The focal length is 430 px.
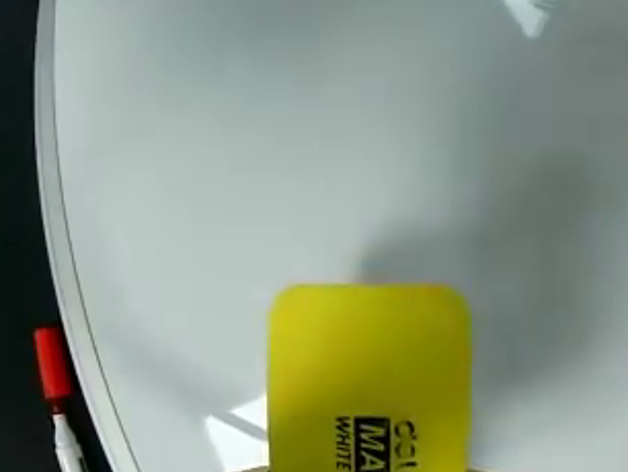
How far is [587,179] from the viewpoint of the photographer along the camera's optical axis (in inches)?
6.57

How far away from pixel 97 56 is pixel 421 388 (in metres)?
0.256

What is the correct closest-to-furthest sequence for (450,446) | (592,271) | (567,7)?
(450,446) → (592,271) → (567,7)

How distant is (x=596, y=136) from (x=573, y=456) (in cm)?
14.9

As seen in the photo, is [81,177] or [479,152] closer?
[479,152]

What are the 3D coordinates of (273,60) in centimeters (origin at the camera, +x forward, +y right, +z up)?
(20.2, -2.1, 8.7)

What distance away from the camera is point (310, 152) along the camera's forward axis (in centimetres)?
19.0

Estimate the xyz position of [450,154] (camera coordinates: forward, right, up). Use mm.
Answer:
(179, 58, 36)

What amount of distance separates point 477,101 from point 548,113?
0.115 ft

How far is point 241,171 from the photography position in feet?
0.637

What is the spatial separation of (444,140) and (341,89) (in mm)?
53

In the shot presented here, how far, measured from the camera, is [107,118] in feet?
0.707

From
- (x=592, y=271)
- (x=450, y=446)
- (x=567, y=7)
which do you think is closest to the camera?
(x=450, y=446)

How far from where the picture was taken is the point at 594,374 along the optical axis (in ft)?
0.498

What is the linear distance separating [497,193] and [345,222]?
0.066 meters

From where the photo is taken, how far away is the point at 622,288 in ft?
0.511

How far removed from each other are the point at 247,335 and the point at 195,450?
0.061 metres

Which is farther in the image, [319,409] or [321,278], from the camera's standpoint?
[321,278]

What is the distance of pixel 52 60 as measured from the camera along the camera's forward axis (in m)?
0.236

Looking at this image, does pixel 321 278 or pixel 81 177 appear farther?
pixel 81 177

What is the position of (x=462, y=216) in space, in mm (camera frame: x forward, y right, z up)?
(174, 62, 9)

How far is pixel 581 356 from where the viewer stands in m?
0.154

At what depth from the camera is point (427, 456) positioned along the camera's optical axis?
0.083m
